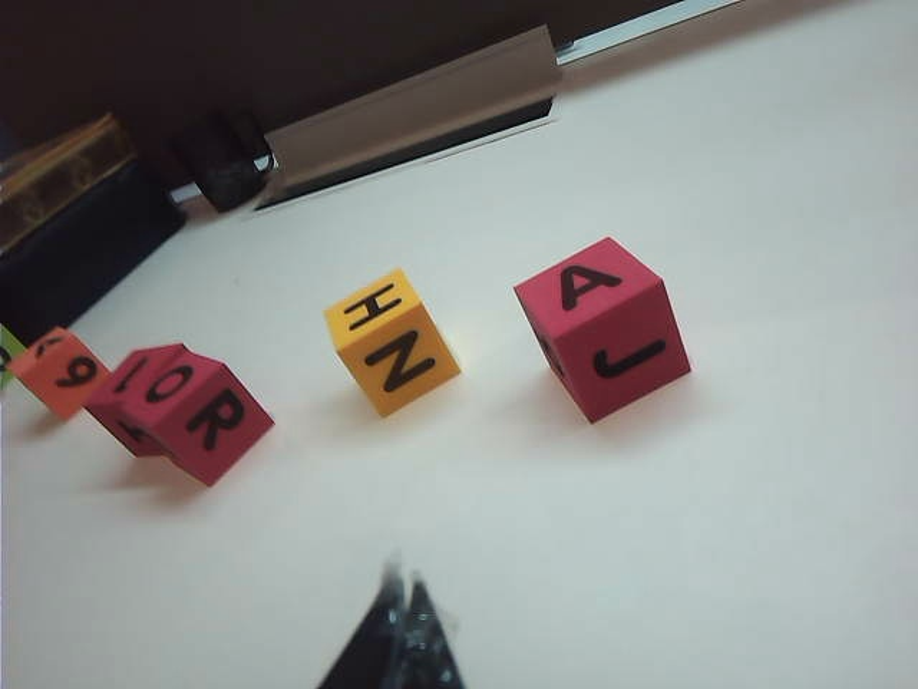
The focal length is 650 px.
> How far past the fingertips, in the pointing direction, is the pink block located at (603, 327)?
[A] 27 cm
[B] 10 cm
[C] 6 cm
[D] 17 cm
[D] 17 cm
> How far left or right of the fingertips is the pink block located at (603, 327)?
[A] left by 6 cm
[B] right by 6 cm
[B] right by 6 cm
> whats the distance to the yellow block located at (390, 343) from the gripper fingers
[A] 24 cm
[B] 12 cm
[A] 24 cm
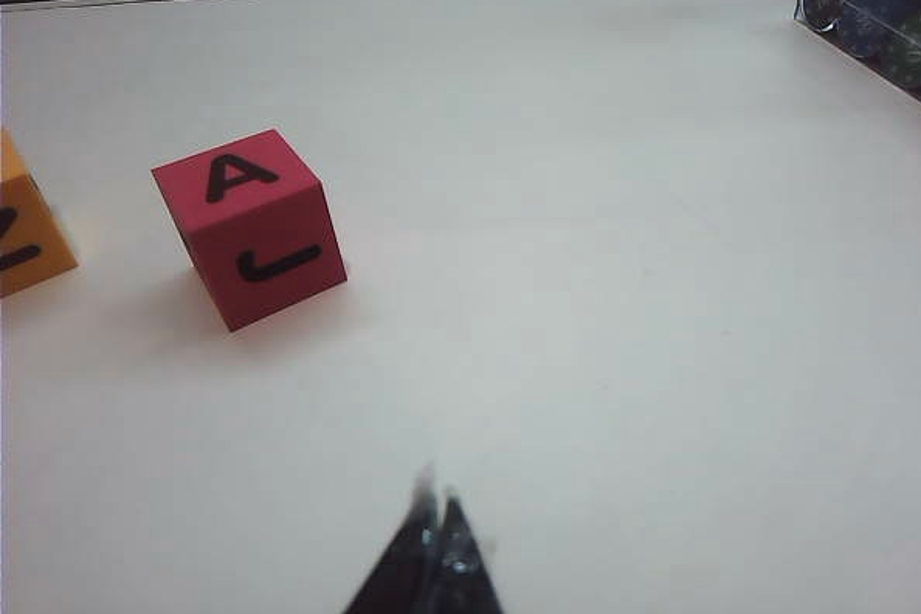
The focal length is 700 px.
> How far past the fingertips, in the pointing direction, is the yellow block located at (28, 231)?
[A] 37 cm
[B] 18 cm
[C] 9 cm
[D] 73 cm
[B] 18 cm
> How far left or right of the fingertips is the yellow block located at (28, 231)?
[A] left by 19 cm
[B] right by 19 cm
[A] left by 19 cm
